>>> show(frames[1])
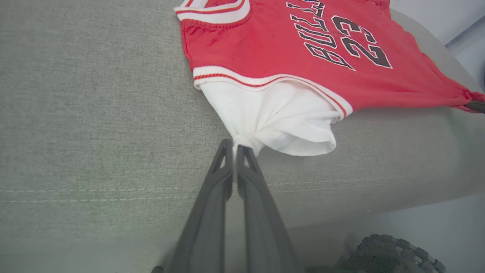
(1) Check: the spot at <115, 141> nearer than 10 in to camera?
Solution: yes
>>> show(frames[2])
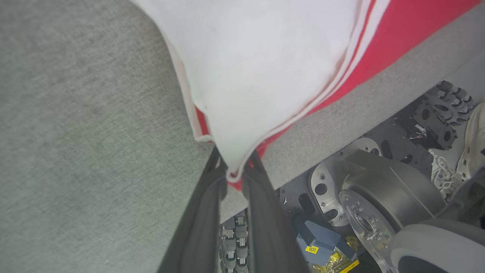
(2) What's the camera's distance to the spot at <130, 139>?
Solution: By my estimate, the spot at <130, 139> is 4 in from the camera.
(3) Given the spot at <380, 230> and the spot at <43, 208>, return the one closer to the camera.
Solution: Measured from the camera, the closer of the spot at <380, 230> and the spot at <43, 208> is the spot at <43, 208>.
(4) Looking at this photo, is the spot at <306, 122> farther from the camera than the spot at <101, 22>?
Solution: yes
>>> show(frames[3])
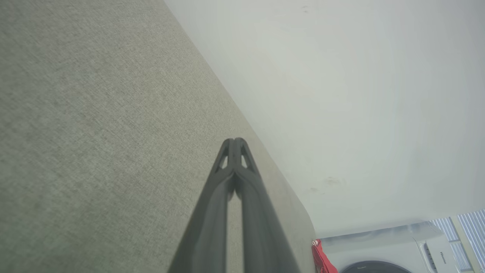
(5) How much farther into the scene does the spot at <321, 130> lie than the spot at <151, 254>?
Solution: The front-to-back separation from the spot at <151, 254> back to the spot at <321, 130> is 22 in.
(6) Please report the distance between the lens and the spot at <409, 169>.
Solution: The range from the camera to the spot at <409, 169> is 31 in.
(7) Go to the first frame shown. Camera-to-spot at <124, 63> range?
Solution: The depth of the spot at <124, 63> is 7 in.
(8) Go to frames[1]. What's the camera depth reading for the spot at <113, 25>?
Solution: The camera is separated from the spot at <113, 25> by 7 in.
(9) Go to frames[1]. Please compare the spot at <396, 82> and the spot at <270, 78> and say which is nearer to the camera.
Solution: Out of the spot at <396, 82> and the spot at <270, 78>, closest to the camera is the spot at <270, 78>.
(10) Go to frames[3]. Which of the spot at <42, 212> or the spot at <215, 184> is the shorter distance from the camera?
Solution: Weighing the spot at <42, 212> against the spot at <215, 184> for camera distance, the nearer is the spot at <215, 184>.
